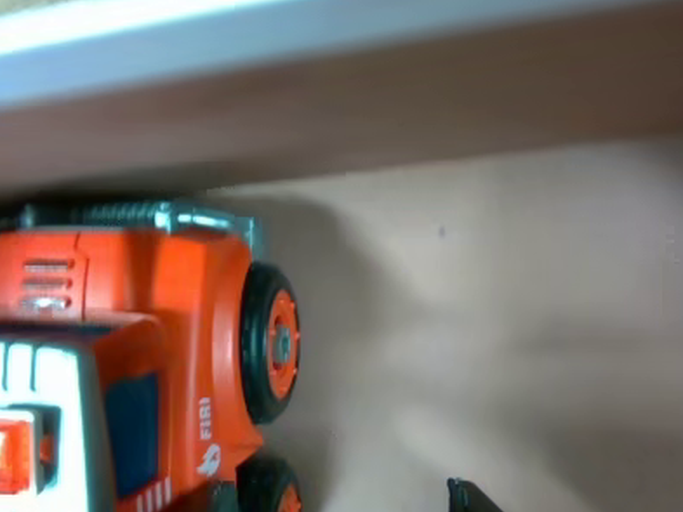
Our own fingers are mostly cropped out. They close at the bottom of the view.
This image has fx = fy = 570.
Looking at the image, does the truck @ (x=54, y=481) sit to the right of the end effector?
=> no
